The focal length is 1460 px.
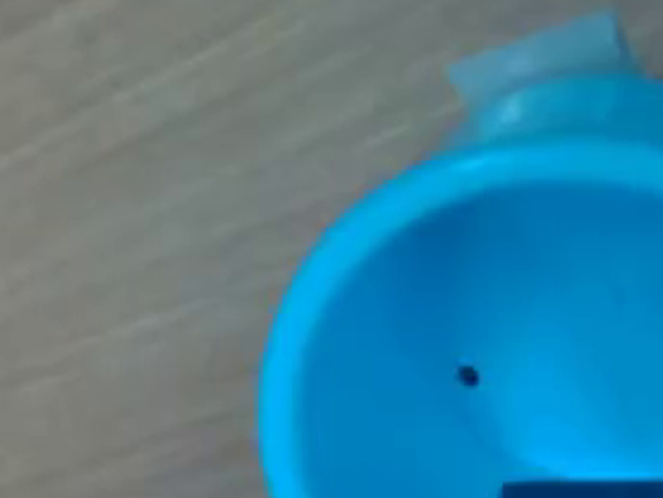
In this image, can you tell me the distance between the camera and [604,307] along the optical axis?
0.28 metres

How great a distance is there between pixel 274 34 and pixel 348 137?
0.03m

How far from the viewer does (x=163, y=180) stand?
305mm

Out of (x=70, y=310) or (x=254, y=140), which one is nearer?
(x=254, y=140)

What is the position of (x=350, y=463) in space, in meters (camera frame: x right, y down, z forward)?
(0.003, 0.036, 0.251)

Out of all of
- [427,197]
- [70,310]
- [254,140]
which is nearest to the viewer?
[427,197]

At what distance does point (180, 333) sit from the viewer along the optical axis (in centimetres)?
31.7

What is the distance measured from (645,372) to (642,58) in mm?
61

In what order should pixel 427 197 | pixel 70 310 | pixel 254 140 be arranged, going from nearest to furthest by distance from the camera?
1. pixel 427 197
2. pixel 254 140
3. pixel 70 310

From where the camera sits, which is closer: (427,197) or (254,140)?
(427,197)

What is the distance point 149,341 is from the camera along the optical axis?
0.32 meters

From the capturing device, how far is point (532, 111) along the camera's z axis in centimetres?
24.6

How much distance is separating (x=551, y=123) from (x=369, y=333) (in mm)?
57

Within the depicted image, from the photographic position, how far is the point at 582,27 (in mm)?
271

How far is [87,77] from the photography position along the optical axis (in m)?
0.30

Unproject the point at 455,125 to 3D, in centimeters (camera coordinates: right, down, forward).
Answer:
(2.4, -2.4, 28.4)

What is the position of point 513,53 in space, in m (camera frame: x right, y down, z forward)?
(0.035, -0.037, 0.276)

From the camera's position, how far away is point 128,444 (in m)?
0.33

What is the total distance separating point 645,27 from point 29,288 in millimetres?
144

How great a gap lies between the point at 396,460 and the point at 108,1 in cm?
10.8

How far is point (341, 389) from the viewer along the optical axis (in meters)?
0.25

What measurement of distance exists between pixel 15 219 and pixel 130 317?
0.107ft
